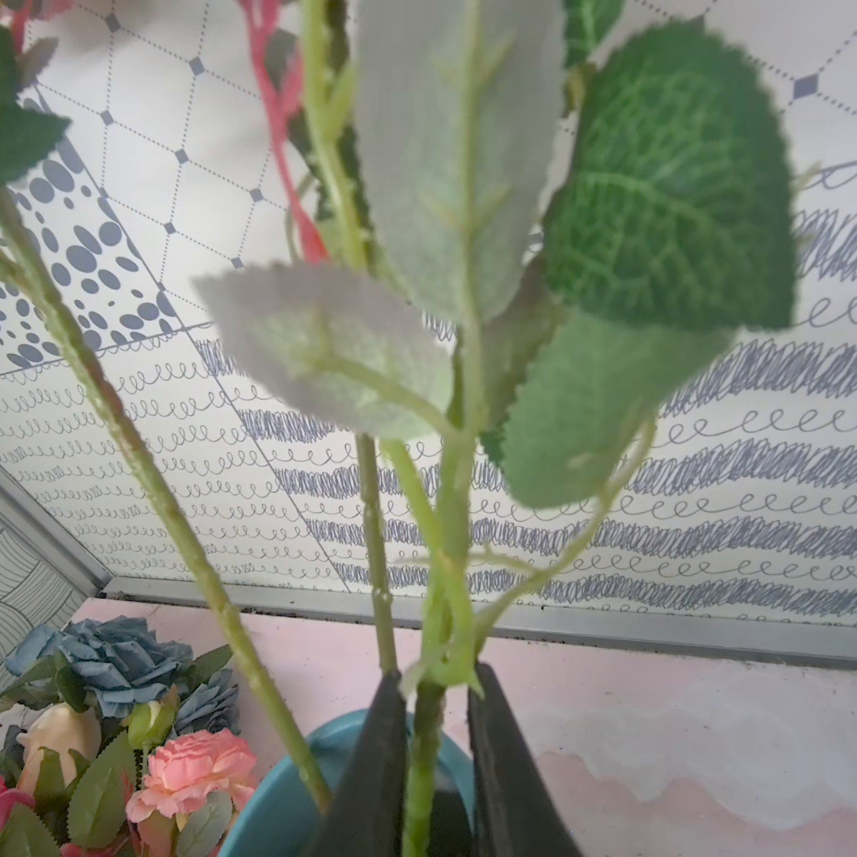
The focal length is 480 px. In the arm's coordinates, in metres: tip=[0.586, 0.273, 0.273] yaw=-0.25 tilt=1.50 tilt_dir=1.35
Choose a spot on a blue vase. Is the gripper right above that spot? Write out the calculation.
Blue vase: at (273, 831)
Spot straight below the gripper: (433, 692)
Error right in the picture ~ -0.055 m
Error up in the picture ~ -0.002 m
Picture right, in the arm's axes = (cos(yaw), sin(yaw)) = (cos(-0.25), sin(-0.25)) = (0.969, -0.247)
Picture up, in the arm's axes = (-sin(yaw), cos(yaw)) = (0.247, 0.969)
Move = error right * picture right + error up * picture up = -0.055 * (0.969, -0.247) + (-0.002) * (0.247, 0.969) = (-0.054, 0.012) m
New position = tip + move = (0.586, 0.273) + (-0.054, 0.012) = (0.532, 0.285) m
Length of the move = sqrt((-0.054)**2 + 0.012**2) = 0.055 m
Lined up (within 0.02 m)? 0.055 >= 0.02, so no
